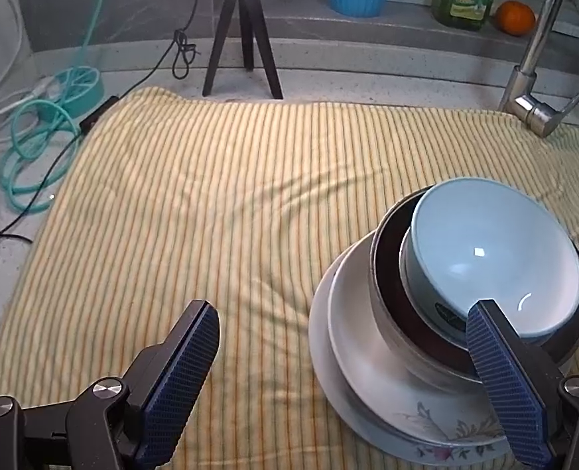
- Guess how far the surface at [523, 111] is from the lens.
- 0.464 m
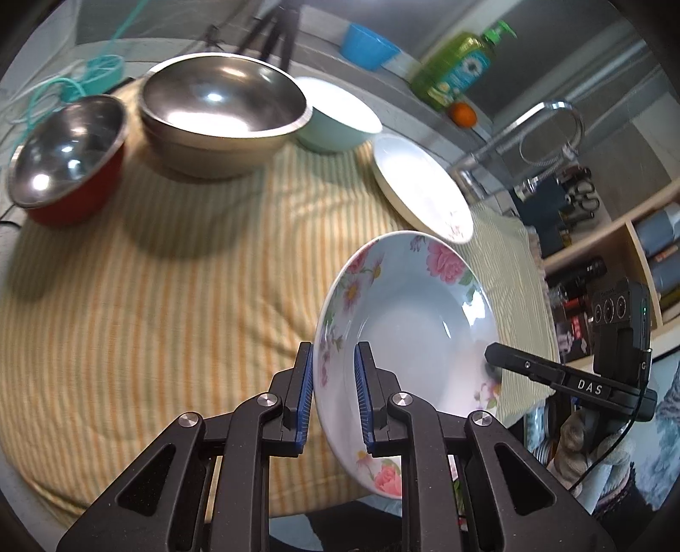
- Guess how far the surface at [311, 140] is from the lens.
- 0.242 m
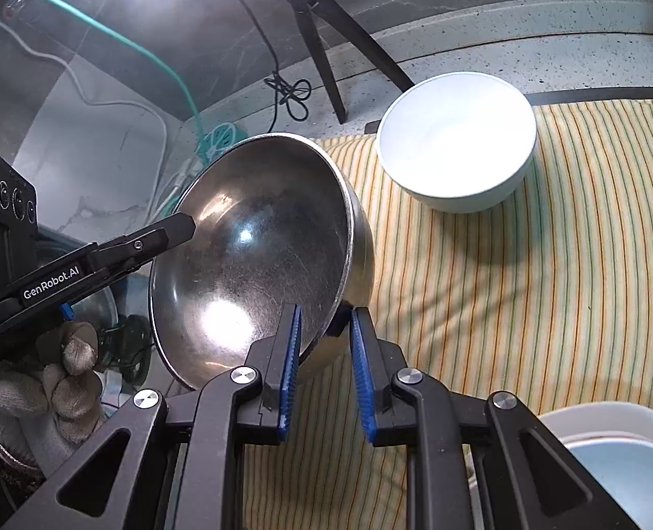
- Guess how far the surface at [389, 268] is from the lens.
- 0.243 m
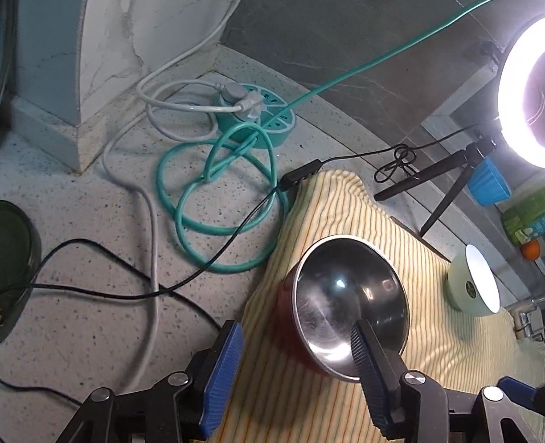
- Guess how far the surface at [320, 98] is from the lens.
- 0.418 m
